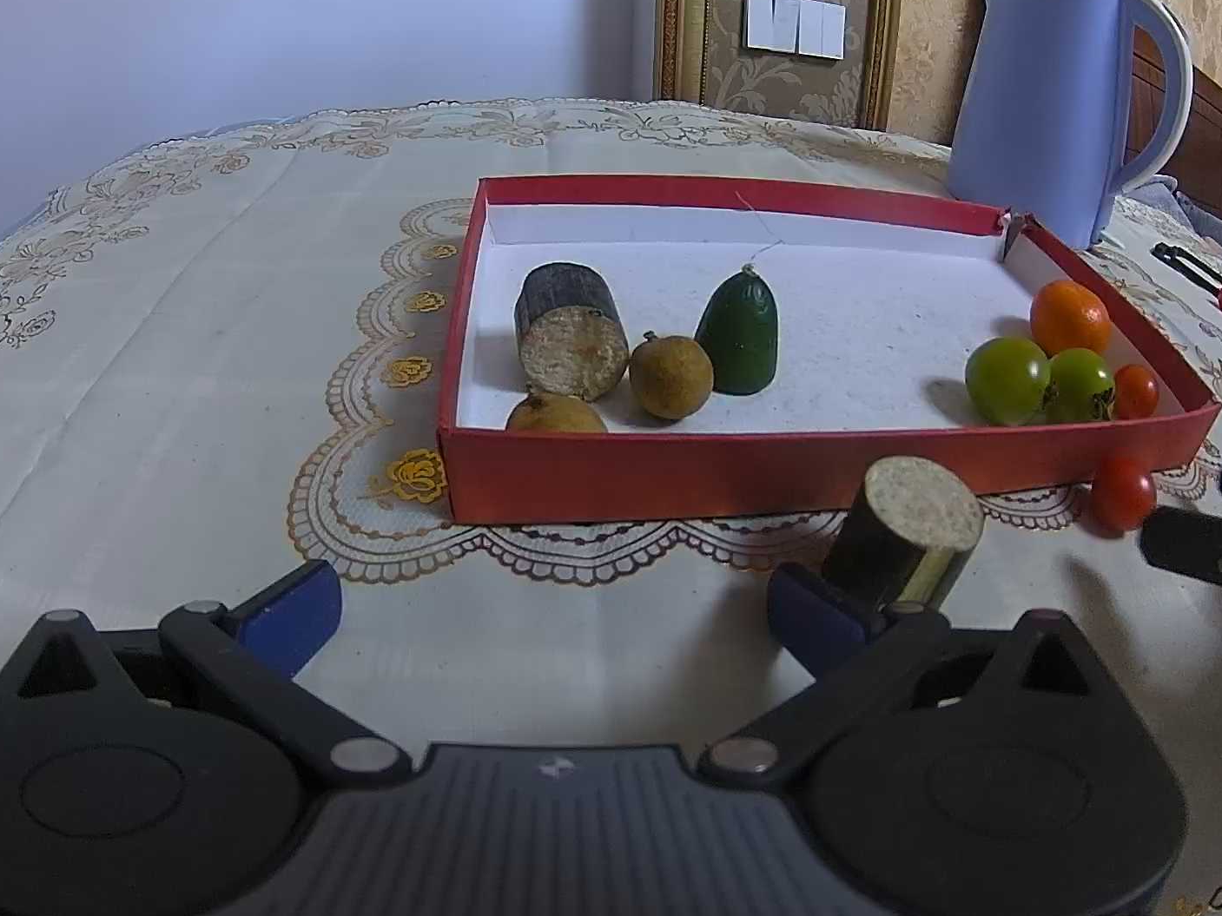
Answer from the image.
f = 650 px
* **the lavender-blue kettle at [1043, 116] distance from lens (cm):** 33.4
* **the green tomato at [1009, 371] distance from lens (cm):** 18.6
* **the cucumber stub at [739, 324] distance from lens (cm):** 20.0
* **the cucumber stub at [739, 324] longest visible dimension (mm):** 39
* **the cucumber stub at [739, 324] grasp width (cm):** 2.6
